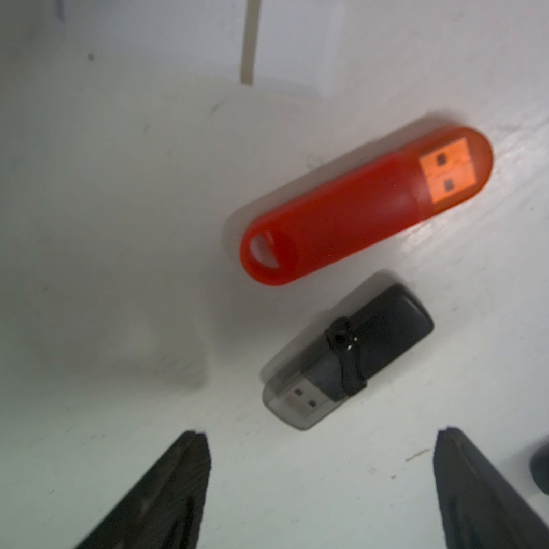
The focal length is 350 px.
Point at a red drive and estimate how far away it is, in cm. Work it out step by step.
Location: (415, 182)
Opposite edges: (242, 263), (491, 147)
Apparent size = sqrt((491 - 242)**2 + (263 - 147)**2) = 275 px
Real size ~ 6.4 cm
Depth = focal length * real size / apparent size = 350 * 6.4 / 275 = 8.1 cm
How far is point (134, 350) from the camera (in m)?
0.10
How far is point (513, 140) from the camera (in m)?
0.09
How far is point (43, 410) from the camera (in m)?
0.11
